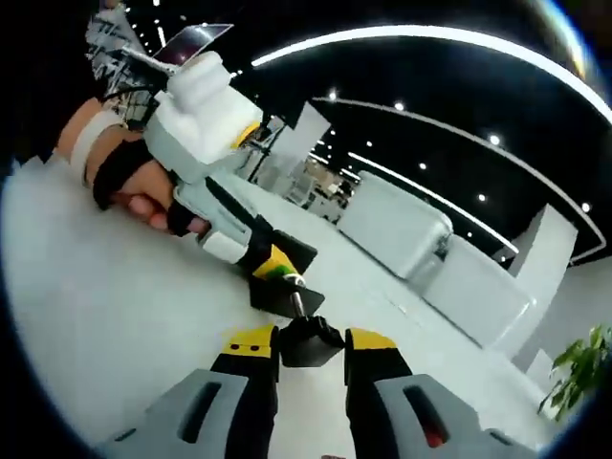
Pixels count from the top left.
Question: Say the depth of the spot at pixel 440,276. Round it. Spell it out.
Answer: Twenty-two inches

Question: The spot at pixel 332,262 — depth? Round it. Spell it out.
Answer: Fifteen inches

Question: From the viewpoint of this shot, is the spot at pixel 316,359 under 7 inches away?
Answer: Yes

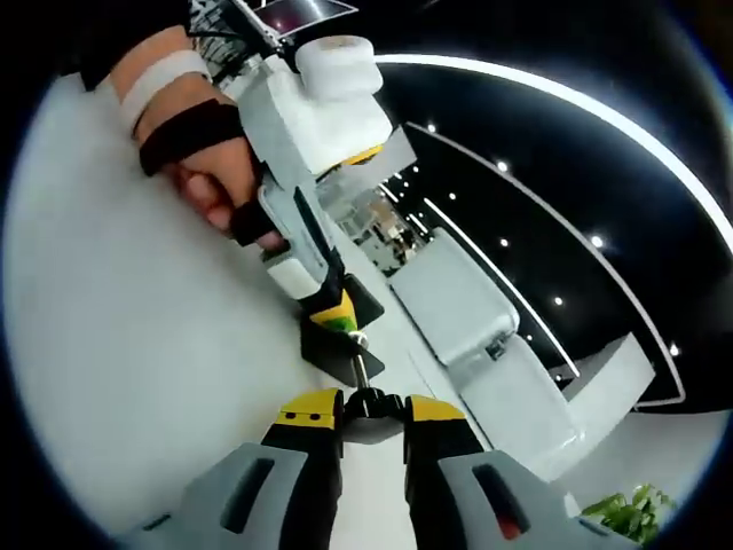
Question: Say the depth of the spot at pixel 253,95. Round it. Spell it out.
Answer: Three inches

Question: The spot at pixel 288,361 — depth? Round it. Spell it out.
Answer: Five inches

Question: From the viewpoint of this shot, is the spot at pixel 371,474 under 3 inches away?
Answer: No

